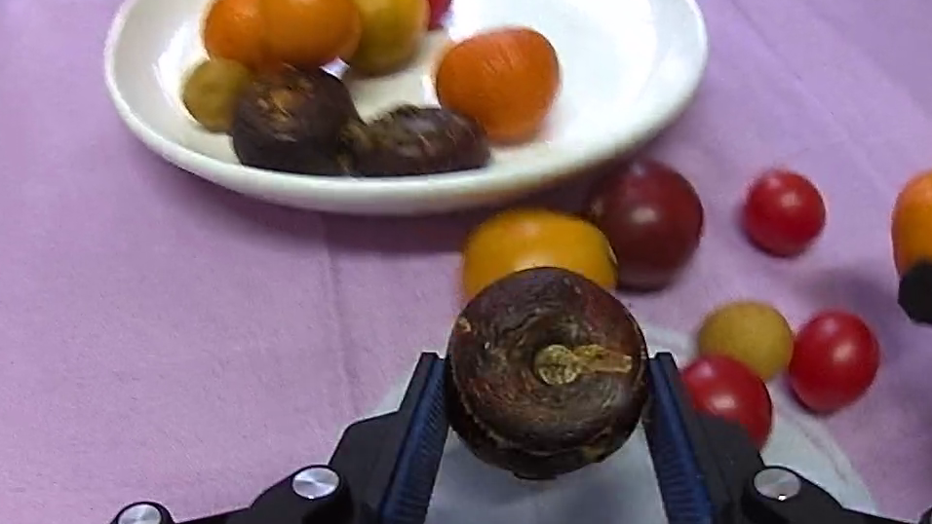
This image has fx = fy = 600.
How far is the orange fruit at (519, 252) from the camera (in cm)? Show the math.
Actual size: about 4.0 cm
Opposite edges: (462, 256), (610, 247)
Apparent size = sqrt((610 - 462)^2 + (256 - 247)^2) = 148 px
Distance = focal length * actual size / apparent size = 600 * 4.0 / 148 = 16.2 cm
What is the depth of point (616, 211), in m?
0.174
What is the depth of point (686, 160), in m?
0.236
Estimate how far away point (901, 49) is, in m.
0.332
